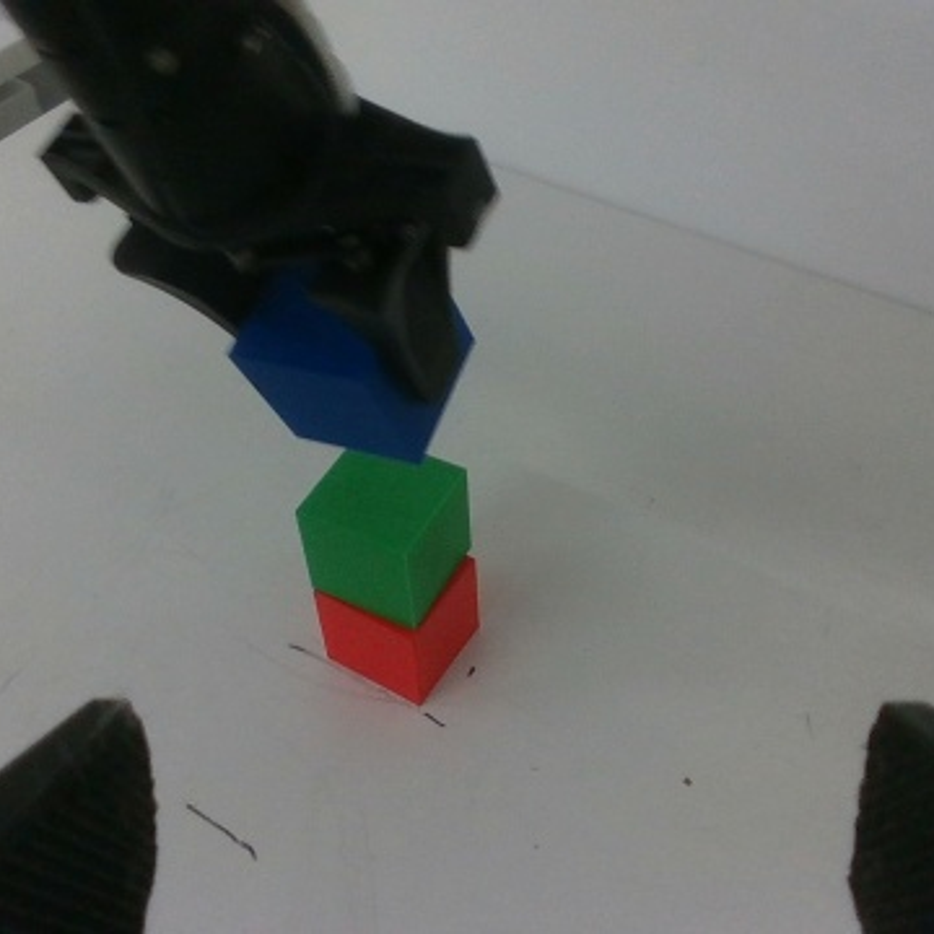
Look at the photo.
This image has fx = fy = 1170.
Horizontally, the green square at pixel 385,509 is offset from the gripper to the left.
The forward offset of the green square at pixel 385,509 from the gripper's fingertips along the gripper's pointing direction is 32 centimetres.
